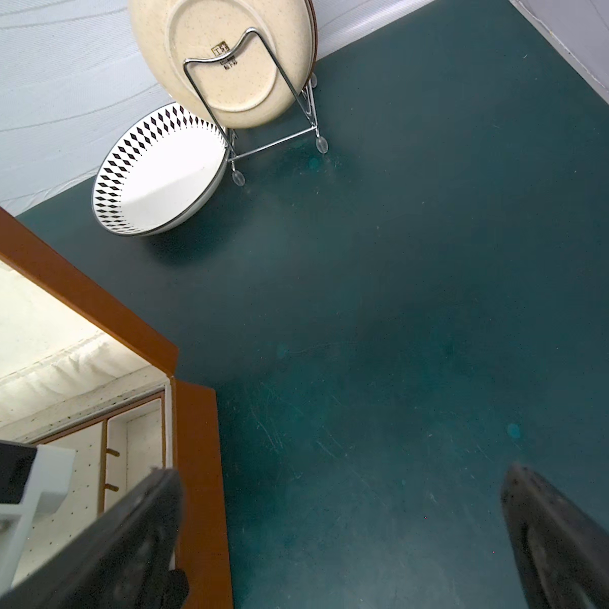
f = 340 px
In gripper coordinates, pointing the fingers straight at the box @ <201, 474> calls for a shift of 0.115 m to the left and 0.164 m down.
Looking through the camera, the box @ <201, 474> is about 0.286 m away.
